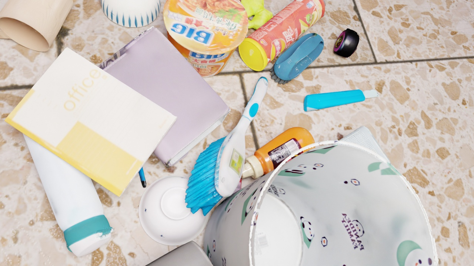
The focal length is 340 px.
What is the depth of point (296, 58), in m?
0.669
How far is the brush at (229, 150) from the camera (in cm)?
59.8
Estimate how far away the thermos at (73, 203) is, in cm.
52.1
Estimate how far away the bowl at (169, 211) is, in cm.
54.3
